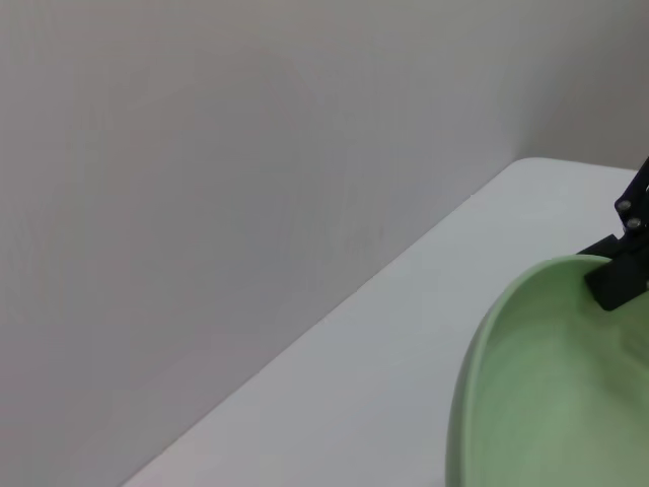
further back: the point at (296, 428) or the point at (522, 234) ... the point at (522, 234)
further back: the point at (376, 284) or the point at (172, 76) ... the point at (376, 284)
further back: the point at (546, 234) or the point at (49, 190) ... the point at (546, 234)
